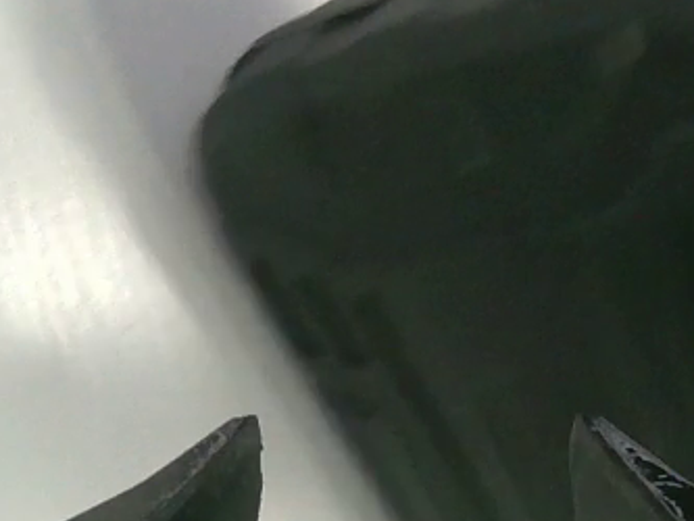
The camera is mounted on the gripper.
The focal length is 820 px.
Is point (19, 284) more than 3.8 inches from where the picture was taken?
yes
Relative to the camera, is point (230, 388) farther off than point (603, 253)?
yes
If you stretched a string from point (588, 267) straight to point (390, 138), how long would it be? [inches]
1.9 inches
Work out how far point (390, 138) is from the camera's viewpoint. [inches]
6.5 inches
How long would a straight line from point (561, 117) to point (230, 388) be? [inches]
4.8 inches
